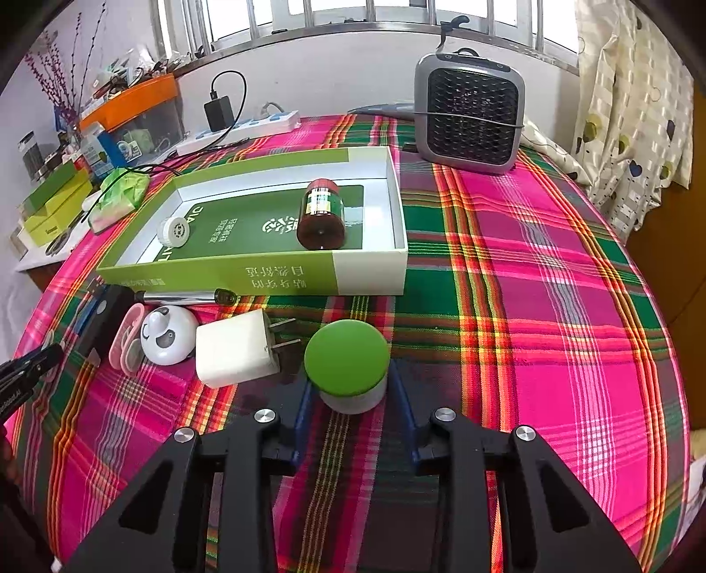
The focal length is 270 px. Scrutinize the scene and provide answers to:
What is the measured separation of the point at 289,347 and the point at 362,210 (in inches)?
4.96

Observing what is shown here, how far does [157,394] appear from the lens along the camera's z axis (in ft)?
0.400

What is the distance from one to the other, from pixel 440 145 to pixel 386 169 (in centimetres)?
7.0

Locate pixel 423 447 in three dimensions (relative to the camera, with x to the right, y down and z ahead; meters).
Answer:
(0.021, 0.044, 0.068)

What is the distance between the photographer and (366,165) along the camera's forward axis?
0.231 metres

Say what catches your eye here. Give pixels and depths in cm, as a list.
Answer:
- brown bottle [322, 215]: 15.9 cm
- green-lidded white jar [347, 366]: 9.9 cm
- white round cap [173, 232]: 18.9 cm
- white plug adapter [238, 348]: 11.9 cm
- pink case [126, 344]: 12.5 cm
- grey heater [469, 115]: 20.5 cm

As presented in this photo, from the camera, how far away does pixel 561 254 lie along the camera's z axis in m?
0.169

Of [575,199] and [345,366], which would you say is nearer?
[345,366]

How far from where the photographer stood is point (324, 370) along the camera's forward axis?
9.9cm

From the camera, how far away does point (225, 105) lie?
37.7 centimetres

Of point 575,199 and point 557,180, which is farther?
point 557,180

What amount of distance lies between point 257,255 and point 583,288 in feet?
0.723

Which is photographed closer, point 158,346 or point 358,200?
point 158,346

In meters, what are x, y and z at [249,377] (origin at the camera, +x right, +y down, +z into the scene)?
(-0.050, 0.040, 0.123)

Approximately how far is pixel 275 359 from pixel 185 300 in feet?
0.239

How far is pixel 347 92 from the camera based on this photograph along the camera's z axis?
502mm

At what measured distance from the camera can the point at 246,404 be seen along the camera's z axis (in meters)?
0.120

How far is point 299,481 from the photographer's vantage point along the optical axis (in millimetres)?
96
